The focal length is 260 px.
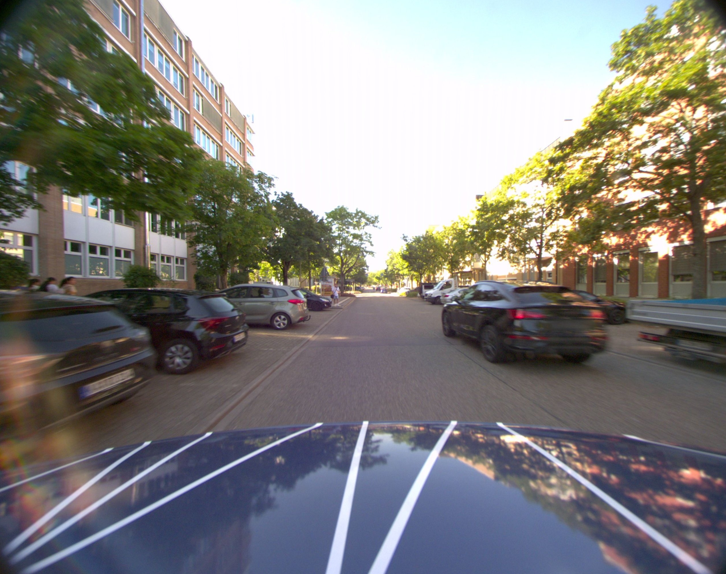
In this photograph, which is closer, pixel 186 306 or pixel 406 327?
pixel 186 306

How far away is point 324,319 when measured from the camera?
43.4 feet

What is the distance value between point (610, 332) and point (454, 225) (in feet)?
128

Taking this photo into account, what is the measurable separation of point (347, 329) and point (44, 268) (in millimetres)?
16481

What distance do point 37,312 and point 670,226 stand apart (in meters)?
25.6

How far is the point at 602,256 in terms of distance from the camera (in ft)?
66.7

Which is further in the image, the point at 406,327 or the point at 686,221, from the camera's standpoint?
the point at 686,221

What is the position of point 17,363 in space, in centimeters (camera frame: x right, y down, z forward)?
(-276, 61, 211)

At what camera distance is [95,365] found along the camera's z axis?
100 inches

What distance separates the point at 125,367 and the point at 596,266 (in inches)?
1105

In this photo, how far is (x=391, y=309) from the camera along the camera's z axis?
1806 centimetres

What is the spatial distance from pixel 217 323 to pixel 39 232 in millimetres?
17211

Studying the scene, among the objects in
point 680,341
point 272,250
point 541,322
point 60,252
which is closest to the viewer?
point 541,322

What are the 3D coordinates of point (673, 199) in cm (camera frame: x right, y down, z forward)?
(1306, -366, 1084)

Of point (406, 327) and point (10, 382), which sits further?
point (406, 327)

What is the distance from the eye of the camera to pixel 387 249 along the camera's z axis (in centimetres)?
7666

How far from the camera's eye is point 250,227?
13833 millimetres

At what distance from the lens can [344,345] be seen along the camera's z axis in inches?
297

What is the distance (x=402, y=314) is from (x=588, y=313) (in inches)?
422

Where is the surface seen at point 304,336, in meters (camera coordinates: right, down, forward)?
(-1.97, 1.68, 8.83)

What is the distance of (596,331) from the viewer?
3.55 metres

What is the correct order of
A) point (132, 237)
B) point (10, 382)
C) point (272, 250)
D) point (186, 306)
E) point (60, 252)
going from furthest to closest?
point (272, 250)
point (132, 237)
point (60, 252)
point (186, 306)
point (10, 382)

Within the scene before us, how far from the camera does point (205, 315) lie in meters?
4.72
